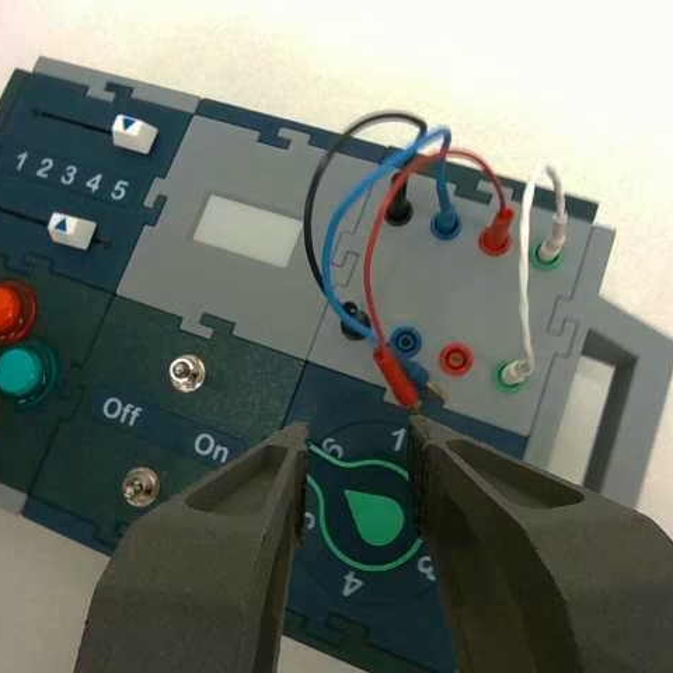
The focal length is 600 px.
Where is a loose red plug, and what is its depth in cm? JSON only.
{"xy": [397, 379], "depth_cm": 23.6}
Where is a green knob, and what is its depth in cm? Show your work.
Location: (375, 515)
Edge pixels: (352, 516), (403, 525)
Apparent span = √((403 - 352)² + (525 - 516)²) = 52 px
Physical span ≈ 2.0 cm
Depth = focal length × physical span / apparent span = 600 × 2.0 / 52 = 23.1 cm
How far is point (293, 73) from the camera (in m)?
0.397
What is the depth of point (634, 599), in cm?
7.0
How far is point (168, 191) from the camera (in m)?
0.292
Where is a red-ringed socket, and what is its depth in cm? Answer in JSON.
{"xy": [457, 359], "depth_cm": 25.4}
